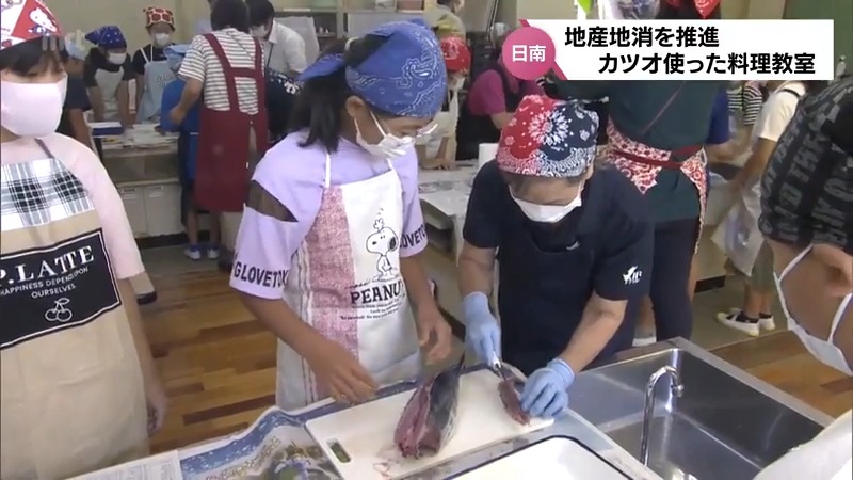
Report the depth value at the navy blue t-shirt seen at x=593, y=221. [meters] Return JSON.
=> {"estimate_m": 2.49}
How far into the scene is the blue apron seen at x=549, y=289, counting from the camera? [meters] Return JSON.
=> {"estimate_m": 2.59}
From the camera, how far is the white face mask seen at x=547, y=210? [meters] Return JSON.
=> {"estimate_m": 2.42}
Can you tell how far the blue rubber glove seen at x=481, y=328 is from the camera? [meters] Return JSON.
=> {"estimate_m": 2.50}
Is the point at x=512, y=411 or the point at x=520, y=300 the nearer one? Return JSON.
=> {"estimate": "point at x=512, y=411"}
